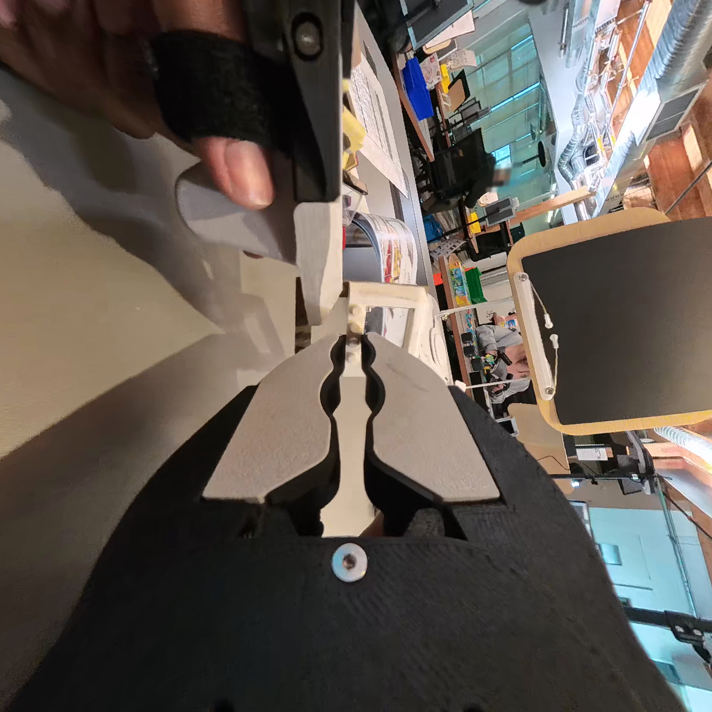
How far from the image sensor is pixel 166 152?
0.156m

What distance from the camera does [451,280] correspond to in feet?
5.710

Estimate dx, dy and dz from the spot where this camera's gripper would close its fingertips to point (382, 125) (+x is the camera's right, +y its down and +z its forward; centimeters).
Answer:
(4.9, -40.2, 38.7)

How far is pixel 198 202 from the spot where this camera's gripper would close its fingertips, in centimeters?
8.1

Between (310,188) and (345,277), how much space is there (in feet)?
0.686

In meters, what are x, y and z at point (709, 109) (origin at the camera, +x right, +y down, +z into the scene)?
(3.744, -2.616, 3.167)

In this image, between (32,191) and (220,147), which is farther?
(32,191)

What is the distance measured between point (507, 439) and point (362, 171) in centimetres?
42.1

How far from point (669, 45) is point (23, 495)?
186.05 inches

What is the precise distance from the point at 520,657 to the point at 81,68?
180mm

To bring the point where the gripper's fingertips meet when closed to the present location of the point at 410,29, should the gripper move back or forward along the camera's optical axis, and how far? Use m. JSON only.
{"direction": "forward", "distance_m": 1.382}

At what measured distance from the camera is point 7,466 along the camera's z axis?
90 mm

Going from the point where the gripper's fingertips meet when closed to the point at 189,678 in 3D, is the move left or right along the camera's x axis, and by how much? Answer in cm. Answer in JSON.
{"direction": "left", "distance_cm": 2.1}

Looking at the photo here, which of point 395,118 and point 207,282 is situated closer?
point 207,282

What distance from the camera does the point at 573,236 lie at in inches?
19.44

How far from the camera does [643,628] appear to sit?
4954 mm

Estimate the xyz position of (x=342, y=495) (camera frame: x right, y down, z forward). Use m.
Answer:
(-0.010, 0.106, 0.228)

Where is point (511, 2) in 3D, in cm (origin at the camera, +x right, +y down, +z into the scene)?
(254.1, -576.9, 487.9)

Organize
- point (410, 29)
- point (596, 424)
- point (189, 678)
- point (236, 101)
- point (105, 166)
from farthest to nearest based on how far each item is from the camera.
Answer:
point (410, 29)
point (596, 424)
point (105, 166)
point (236, 101)
point (189, 678)

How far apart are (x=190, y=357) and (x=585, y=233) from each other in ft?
1.990

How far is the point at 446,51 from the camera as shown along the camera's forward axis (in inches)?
131.32

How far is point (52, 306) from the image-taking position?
0.346 ft

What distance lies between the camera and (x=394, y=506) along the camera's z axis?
2.82 inches

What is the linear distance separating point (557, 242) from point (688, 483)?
5943 millimetres

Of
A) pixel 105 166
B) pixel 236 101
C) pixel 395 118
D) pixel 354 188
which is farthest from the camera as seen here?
pixel 395 118

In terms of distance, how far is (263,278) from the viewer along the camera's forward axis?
199mm

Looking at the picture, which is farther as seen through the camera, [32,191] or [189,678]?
[32,191]
